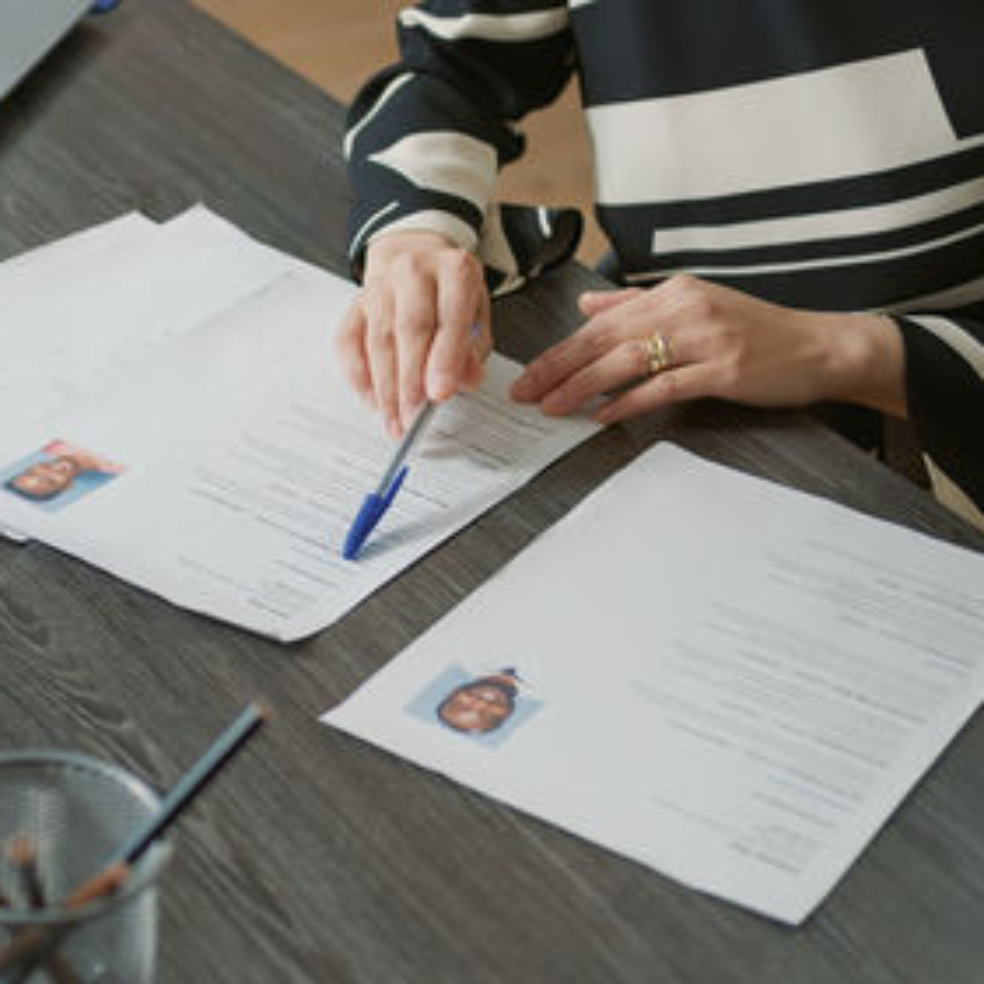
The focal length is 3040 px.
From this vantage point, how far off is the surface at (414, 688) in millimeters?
1185
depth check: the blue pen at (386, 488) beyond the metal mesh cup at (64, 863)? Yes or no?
Yes.
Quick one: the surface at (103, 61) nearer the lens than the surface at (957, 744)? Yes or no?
No.
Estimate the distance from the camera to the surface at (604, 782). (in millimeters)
1146
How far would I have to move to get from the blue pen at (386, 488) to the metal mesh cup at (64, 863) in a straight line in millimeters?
316
